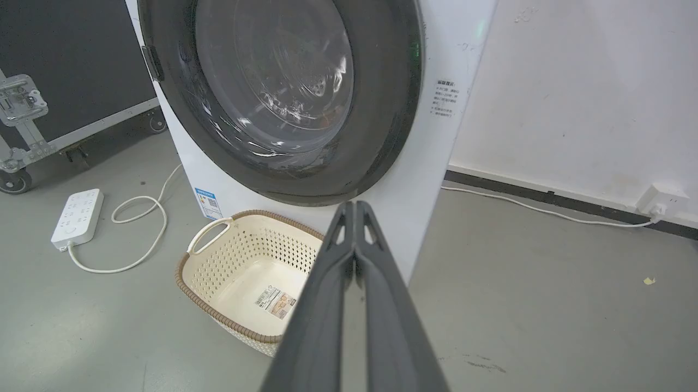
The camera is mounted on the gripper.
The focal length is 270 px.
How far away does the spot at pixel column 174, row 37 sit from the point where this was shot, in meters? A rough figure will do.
0.44 m.
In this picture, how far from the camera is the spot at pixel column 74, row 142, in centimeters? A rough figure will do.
92 cm.
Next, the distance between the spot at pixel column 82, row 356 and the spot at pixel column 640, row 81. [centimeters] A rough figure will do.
145 cm.
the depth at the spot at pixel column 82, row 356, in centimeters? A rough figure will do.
51 cm.
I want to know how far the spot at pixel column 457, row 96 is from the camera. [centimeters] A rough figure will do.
35 cm.
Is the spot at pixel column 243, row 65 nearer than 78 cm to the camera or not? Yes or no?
Yes.
